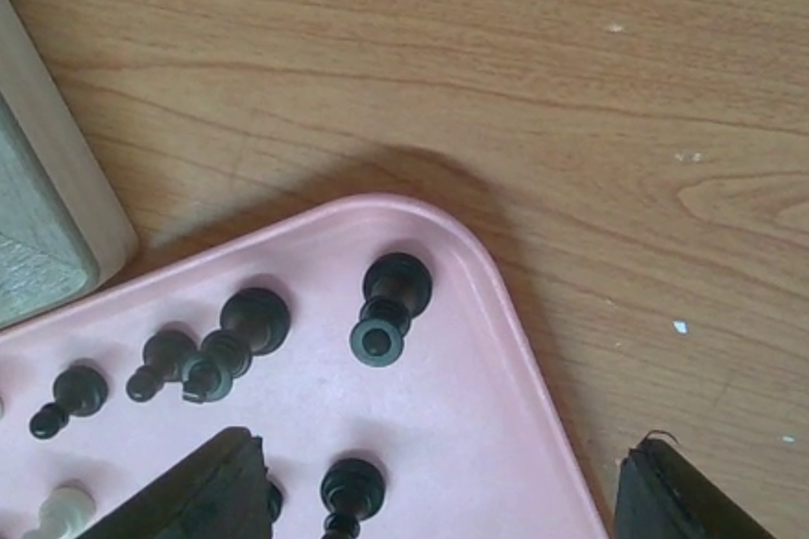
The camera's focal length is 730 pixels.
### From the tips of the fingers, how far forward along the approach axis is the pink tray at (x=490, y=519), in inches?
Roughly 3.5 in

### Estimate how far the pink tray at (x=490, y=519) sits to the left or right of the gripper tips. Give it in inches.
Right by 0.5 in

